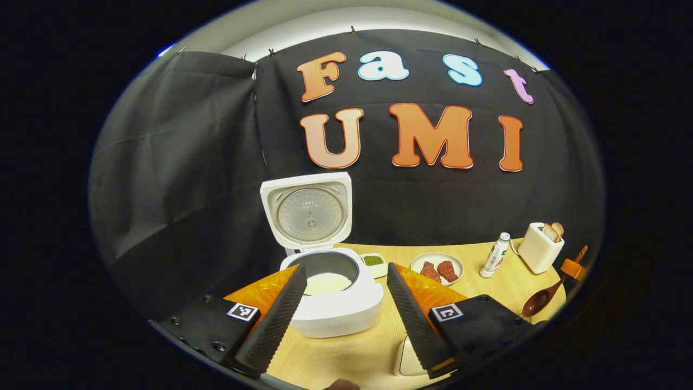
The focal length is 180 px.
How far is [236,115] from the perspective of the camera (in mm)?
685

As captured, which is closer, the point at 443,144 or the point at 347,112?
the point at 443,144

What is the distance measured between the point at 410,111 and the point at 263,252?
109.0cm

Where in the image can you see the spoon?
[538,301]

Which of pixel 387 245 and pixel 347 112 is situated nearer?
pixel 347 112

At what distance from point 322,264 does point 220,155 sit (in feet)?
2.303

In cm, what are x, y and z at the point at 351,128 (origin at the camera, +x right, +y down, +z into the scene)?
(2.0, -34.4, 70.3)

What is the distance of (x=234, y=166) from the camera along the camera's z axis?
72.1cm

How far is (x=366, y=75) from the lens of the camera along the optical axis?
585mm

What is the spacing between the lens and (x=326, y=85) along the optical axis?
67.3cm

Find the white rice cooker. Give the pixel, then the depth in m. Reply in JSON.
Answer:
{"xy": [335, 309], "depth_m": 0.248}

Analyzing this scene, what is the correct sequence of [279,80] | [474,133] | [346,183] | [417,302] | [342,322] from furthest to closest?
[279,80]
[474,133]
[346,183]
[342,322]
[417,302]

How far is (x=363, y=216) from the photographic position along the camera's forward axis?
813mm

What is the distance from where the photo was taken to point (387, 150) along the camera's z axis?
0.675 metres

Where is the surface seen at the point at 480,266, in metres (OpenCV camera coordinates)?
(0.516, 0.299, 0.468)

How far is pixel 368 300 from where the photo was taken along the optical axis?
0.261 metres

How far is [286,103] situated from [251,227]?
2.628ft

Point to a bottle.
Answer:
(495, 255)

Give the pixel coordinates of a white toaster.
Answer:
(540, 248)

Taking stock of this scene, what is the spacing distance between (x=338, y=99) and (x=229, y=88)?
0.632 metres

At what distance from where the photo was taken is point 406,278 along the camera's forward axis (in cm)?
11.2
